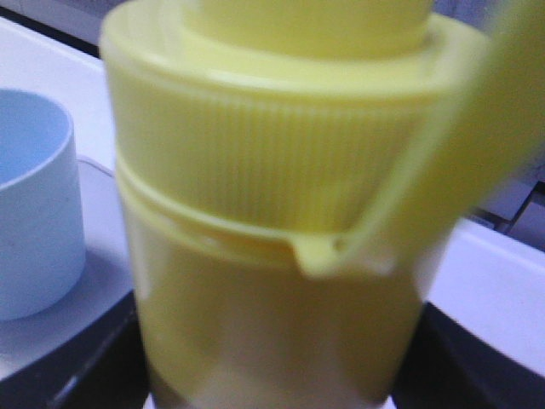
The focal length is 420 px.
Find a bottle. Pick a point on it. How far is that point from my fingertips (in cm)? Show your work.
Where the fingertips would meet: pixel (280, 309), depth ≈ 11.7 cm
Bottle: pixel (272, 214), depth ≈ 5.7 cm
Ahead = object depth − fingertip depth = 5.7 − 11.7 = -6.0 cm
Right of the fingertips ≈ -0.3 cm
Down from the fingertips ≈ -2.9 cm
Distance = √(ahead² + right² + down²) = √((-6.0)² + (-0.3)² + (-2.9)²) = 6.7 cm
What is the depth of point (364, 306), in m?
0.065
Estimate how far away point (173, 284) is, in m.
0.064
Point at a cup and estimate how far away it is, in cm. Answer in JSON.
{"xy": [34, 214], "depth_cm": 15.3}
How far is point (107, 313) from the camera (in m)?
0.094
